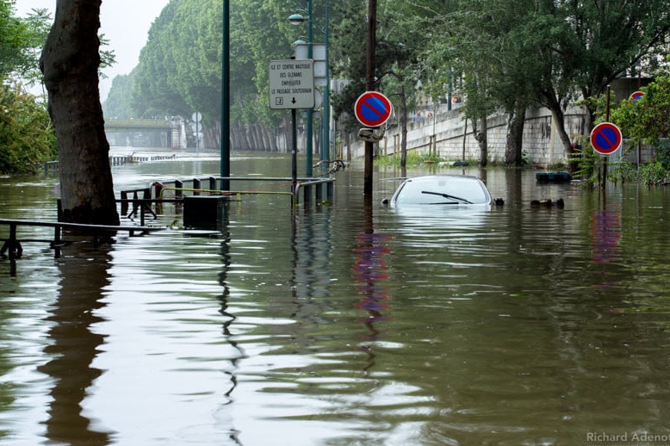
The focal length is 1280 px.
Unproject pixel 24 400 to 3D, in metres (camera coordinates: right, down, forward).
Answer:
(-1.61, 0.92, 6.64)

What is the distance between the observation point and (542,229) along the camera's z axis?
2018 cm

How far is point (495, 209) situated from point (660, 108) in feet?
53.8

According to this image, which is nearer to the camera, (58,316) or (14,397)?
(14,397)

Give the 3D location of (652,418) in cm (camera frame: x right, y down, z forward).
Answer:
(152, 94, 616)

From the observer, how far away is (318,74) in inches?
1303

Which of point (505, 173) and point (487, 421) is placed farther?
point (505, 173)

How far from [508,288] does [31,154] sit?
45053 mm

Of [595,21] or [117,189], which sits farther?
[595,21]

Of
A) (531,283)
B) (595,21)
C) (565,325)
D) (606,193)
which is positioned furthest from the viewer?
(595,21)

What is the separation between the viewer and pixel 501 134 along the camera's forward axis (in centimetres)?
7408

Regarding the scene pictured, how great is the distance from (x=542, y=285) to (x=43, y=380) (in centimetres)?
592

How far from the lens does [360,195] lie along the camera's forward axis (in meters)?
33.4

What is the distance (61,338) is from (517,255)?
25.3 feet

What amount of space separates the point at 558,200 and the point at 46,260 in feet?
49.8

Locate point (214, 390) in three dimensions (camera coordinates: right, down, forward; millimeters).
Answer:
(-639, 890, 6822)

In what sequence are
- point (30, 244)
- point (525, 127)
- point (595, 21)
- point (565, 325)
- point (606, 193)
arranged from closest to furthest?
point (565, 325) < point (30, 244) < point (606, 193) < point (595, 21) < point (525, 127)

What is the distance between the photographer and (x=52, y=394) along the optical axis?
679cm

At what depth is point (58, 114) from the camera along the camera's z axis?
18.8 metres

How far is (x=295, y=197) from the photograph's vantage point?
84.1 feet

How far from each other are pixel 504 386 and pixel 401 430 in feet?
4.12

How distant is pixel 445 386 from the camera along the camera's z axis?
6.98 metres

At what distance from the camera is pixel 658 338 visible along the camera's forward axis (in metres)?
8.65
